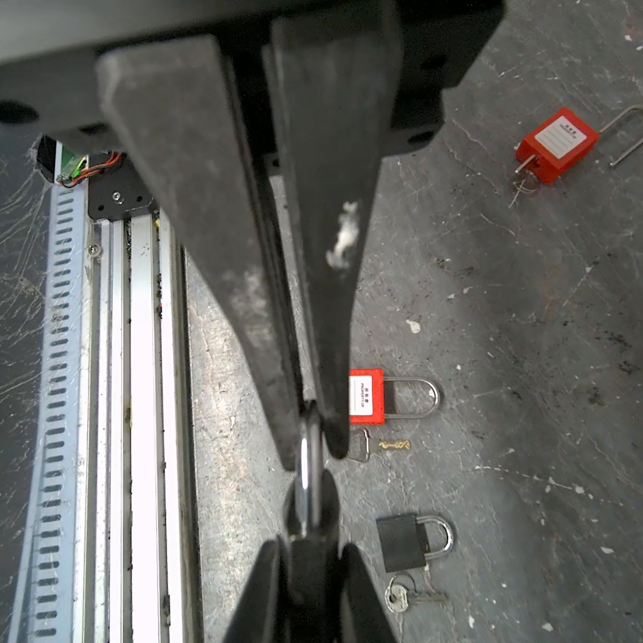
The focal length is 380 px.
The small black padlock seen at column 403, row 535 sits 26.5 cm from the camera.
